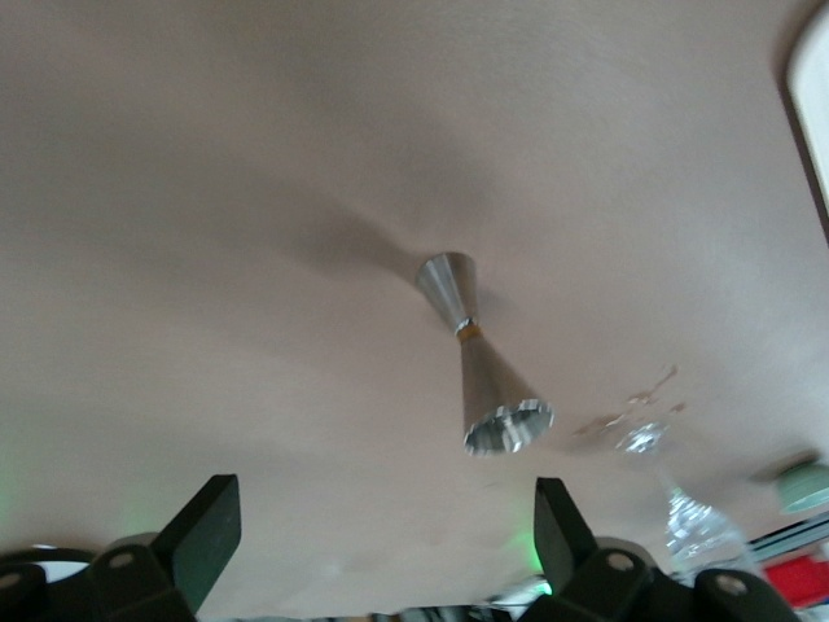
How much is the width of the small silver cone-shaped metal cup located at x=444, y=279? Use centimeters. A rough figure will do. 3
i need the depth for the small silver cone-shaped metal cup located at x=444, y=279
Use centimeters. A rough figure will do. 31
